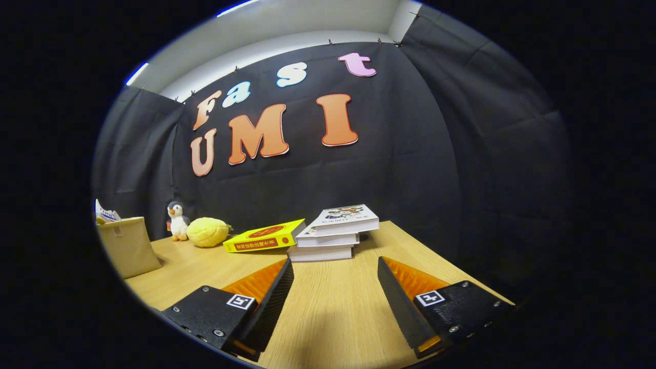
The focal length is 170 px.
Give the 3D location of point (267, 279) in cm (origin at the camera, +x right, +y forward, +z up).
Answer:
(-4.9, 10.3, -7.6)

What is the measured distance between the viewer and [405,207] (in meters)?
0.689

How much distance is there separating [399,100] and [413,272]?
838 mm

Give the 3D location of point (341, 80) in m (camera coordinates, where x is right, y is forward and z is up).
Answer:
(0.045, 0.698, 0.667)

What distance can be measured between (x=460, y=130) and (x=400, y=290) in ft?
2.591

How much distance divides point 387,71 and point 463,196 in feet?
2.734

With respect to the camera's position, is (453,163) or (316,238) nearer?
(316,238)

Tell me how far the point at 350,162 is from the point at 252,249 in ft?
1.796

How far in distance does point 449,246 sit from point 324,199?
681mm

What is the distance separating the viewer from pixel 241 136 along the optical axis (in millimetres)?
780

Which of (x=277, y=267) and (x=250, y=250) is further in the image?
(x=250, y=250)

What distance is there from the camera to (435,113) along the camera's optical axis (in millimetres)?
622

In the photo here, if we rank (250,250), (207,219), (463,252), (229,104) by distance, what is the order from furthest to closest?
1. (229,104)
2. (463,252)
3. (207,219)
4. (250,250)

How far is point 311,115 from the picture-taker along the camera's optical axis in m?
0.727

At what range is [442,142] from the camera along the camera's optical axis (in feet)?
2.061

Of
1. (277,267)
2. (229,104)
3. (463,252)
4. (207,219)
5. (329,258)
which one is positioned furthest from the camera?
(229,104)

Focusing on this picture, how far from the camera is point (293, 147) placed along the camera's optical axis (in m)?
0.749

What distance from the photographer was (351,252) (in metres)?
0.394

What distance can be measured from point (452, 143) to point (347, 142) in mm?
508

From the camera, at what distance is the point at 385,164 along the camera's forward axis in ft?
2.309

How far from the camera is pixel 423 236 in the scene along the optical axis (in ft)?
2.183

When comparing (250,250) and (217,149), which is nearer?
(250,250)

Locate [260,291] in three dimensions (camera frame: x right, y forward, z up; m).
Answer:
(-0.047, 0.083, -0.075)
